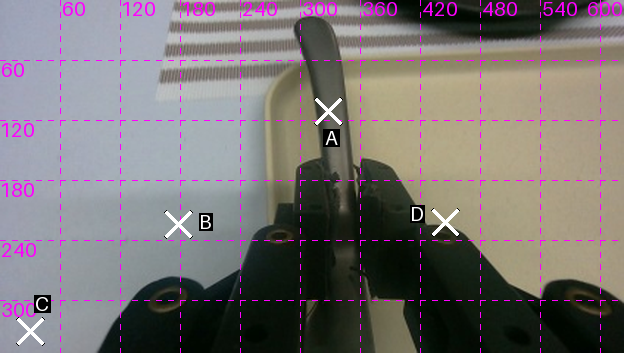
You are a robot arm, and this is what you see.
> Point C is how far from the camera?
116 millimeters.
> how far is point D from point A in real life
70 millimeters.
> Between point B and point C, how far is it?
62 millimeters.
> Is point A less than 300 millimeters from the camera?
Yes.
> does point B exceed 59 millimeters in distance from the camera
Yes.
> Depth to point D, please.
137 millimeters.
